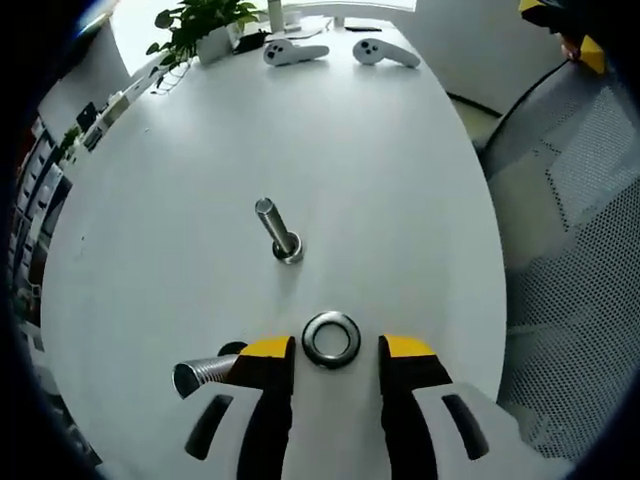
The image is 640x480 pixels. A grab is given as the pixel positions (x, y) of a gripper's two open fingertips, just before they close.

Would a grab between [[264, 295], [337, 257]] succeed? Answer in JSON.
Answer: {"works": false, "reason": "misses"}

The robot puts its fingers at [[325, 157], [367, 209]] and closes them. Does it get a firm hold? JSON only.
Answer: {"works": false, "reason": "misses"}

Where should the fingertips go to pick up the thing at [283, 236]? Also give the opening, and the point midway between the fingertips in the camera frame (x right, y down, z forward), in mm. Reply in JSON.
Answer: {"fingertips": [[243, 245], [317, 220]], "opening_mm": 46, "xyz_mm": [-31, -6, 118]}

